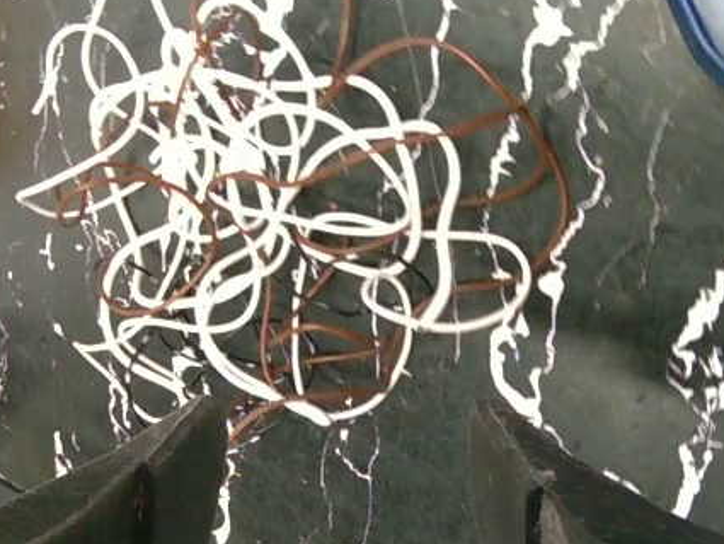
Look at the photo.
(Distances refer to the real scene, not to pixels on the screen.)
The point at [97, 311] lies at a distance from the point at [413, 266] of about 14.9 cm.
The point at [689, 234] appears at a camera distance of 18.7 cm.
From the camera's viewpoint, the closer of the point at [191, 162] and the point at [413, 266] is the point at [413, 266].
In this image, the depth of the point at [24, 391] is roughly 34.6 cm.
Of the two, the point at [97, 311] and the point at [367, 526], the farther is the point at [97, 311].
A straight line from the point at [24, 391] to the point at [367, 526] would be 18.5 cm long.
